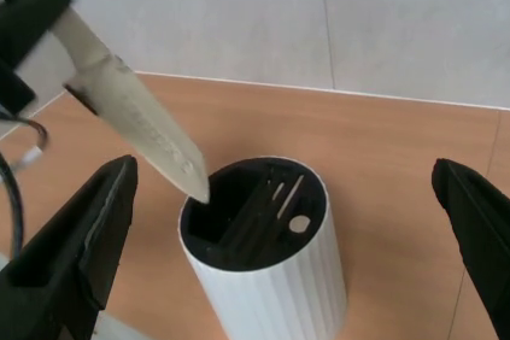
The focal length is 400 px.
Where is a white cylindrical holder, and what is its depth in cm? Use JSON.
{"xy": [264, 258], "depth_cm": 34.6}
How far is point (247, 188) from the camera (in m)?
0.426
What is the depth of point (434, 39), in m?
0.692
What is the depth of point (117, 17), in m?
1.053
